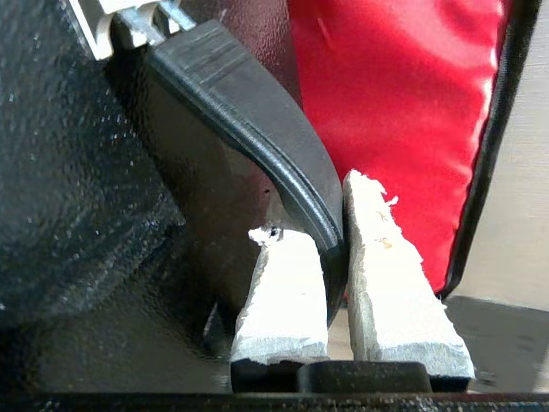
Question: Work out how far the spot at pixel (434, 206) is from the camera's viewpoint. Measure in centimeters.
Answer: 22.4

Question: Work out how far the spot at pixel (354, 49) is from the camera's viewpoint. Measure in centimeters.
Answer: 18.4

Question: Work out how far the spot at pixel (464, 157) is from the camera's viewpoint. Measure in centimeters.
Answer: 20.0

